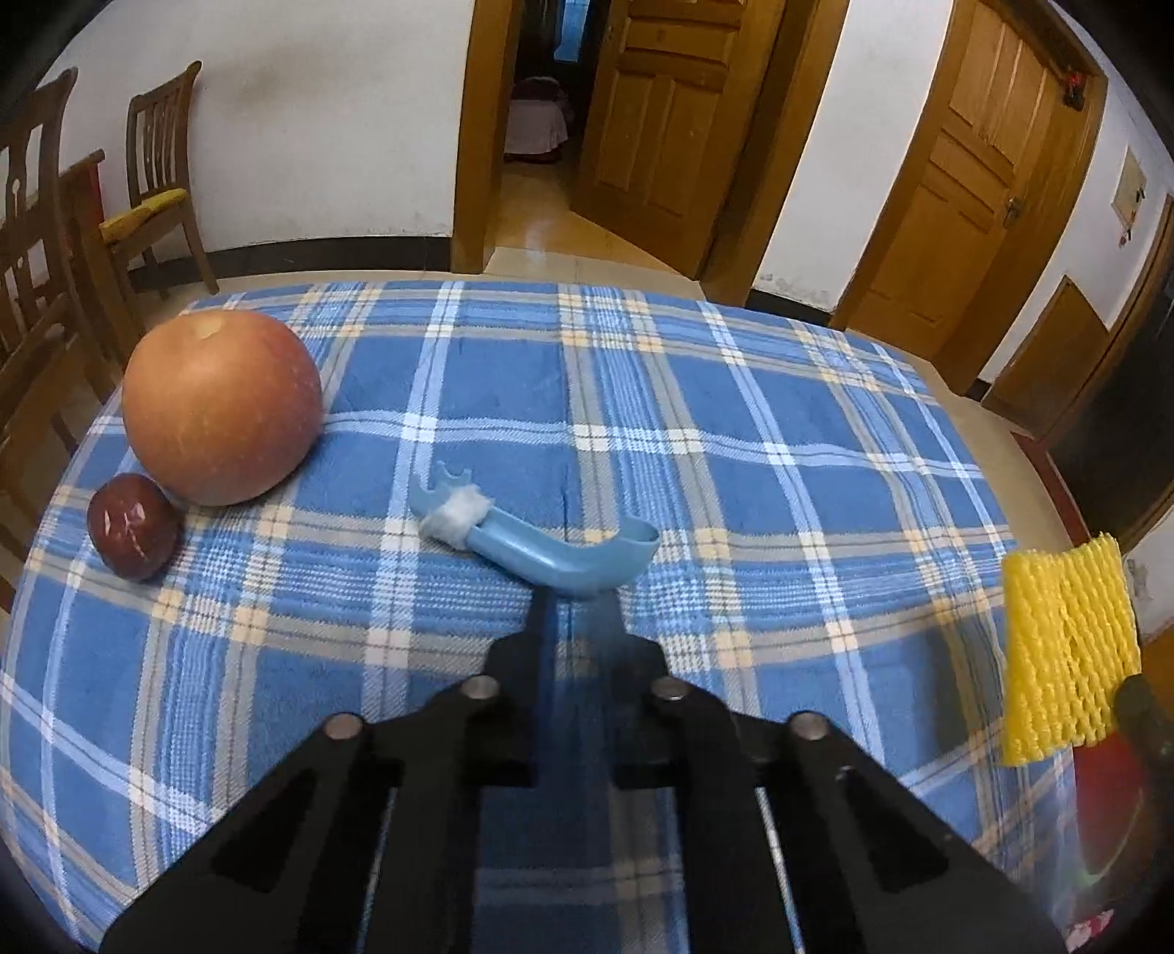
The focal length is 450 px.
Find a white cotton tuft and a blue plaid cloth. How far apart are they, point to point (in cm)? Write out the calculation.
White cotton tuft: at (467, 505), depth ≈ 13.3 cm
Blue plaid cloth: at (825, 568), depth ≈ 15.3 cm
Difference in the image plane ≈ 13.0 cm
Depth difference = 15.3 - 13.3 = 2.0 cm
Straight-line distance = √(difference in the image plane² + depth difference²) = √(13.0² + 2.0²) = 13.2 cm
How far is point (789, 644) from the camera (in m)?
0.13
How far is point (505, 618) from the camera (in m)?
0.12
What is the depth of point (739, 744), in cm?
6.5
